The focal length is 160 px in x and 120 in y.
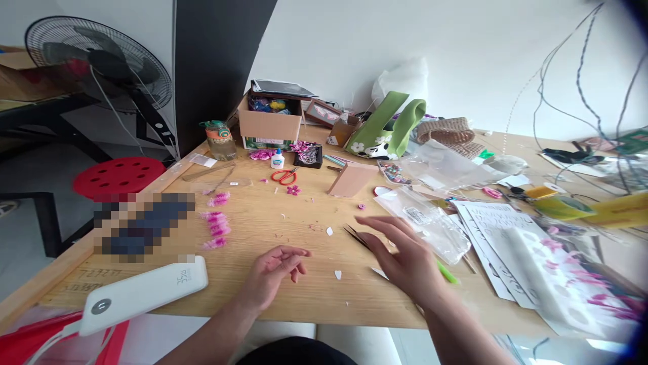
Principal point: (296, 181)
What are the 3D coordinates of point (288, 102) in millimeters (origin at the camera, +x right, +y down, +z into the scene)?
(-29, -405, 612)

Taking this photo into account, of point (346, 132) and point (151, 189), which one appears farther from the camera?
point (346, 132)

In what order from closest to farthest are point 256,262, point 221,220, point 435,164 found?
point 256,262
point 221,220
point 435,164

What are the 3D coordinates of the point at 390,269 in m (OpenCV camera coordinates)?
(0.113, 0.139, 0.190)

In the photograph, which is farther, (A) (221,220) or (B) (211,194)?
(B) (211,194)

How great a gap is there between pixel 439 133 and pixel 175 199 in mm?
1073

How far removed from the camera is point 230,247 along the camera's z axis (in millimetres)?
335

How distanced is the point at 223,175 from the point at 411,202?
580 mm

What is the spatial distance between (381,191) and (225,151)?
52.9 centimetres

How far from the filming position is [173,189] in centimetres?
42.1

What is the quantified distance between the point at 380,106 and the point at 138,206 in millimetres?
683

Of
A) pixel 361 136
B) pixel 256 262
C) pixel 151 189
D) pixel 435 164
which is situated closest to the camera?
pixel 256 262

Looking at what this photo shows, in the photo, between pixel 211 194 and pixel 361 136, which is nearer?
pixel 211 194

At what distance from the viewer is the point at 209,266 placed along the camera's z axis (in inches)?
11.87

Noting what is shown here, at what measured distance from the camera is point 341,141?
2.213 feet

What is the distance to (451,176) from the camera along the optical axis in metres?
0.599

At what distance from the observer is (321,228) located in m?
0.389

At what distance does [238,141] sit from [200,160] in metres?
0.186

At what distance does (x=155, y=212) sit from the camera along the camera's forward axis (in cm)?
35.1

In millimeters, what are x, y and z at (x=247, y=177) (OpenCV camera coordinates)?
(-149, -16, 488)

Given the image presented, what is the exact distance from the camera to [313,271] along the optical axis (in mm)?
315

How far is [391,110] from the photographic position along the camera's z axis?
0.444 meters

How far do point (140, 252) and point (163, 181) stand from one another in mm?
221
